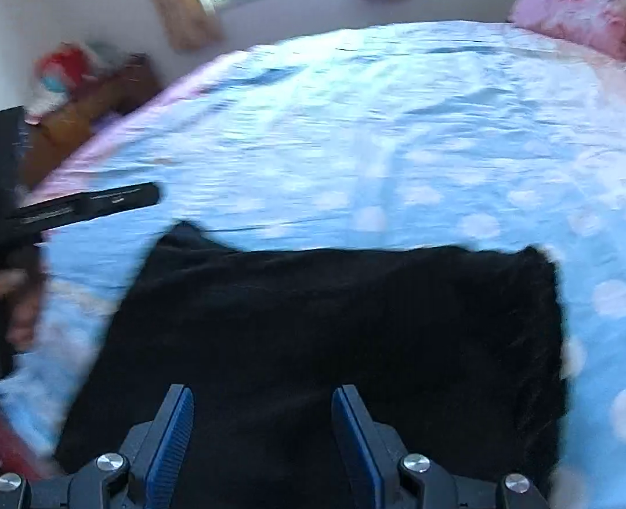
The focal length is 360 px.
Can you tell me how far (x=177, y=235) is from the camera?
0.307m

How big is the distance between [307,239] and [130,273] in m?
0.183

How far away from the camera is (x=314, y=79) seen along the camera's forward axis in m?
0.677

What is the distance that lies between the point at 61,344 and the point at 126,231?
17.2cm

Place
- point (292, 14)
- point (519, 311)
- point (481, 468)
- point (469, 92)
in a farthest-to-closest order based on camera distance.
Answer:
point (292, 14), point (469, 92), point (519, 311), point (481, 468)

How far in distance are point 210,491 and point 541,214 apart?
0.293 meters

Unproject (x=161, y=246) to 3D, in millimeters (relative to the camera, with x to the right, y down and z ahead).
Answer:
(-136, -9, 303)

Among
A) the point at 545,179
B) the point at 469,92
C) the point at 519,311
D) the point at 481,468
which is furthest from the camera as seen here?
the point at 469,92

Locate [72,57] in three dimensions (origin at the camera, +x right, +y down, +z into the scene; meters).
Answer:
(-1.643, -1.523, 1.866)

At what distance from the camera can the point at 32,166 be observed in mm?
1646

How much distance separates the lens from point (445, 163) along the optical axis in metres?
0.325

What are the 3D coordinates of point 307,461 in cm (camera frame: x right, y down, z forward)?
(0.0, 9.9, 15.1)

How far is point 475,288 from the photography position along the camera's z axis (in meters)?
0.153

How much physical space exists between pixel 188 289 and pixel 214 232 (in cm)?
9.9

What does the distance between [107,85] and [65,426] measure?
2397 millimetres

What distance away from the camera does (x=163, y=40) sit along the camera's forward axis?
82.67 inches

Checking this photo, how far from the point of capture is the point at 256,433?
0.171 meters

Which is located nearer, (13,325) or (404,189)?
(13,325)

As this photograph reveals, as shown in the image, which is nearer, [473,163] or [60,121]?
[473,163]

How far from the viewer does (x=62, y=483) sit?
5.4 centimetres

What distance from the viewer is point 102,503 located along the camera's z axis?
0.049 m

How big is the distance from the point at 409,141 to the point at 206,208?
0.238 meters
